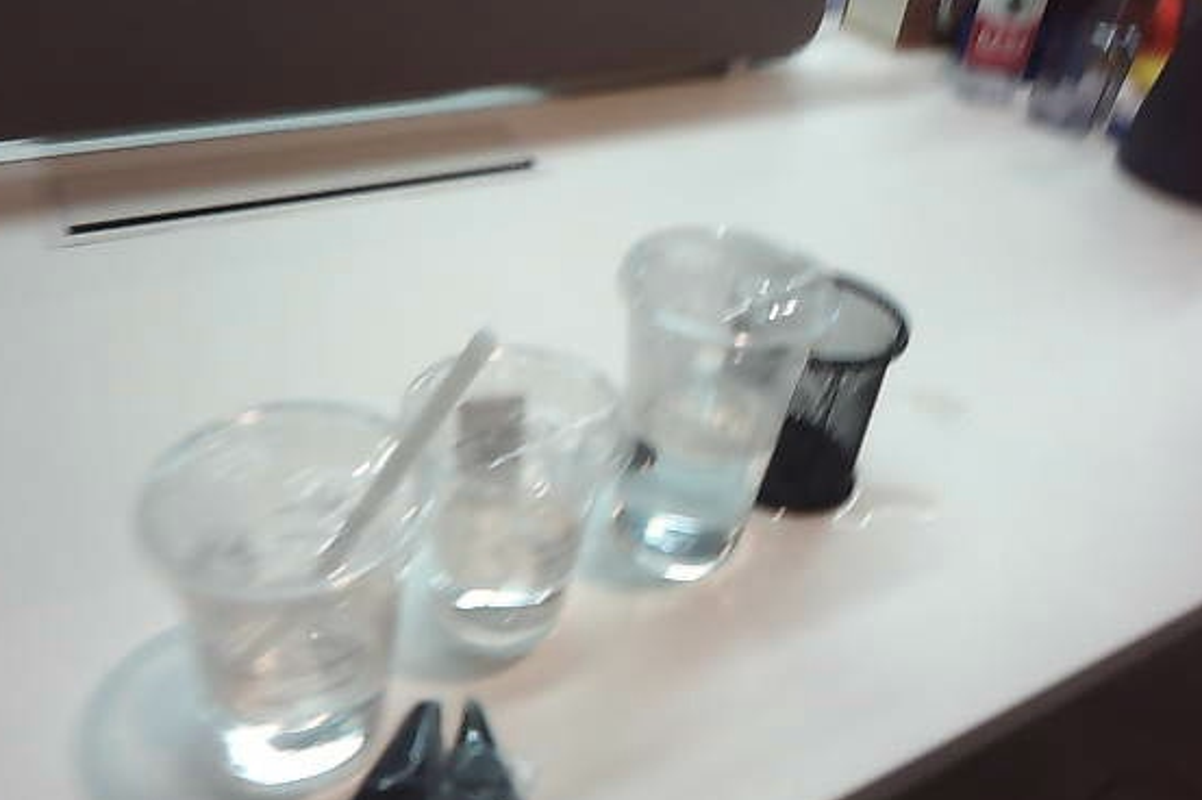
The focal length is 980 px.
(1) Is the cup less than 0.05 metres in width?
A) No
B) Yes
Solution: A) No
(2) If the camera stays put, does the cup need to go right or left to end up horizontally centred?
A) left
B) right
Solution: B) right
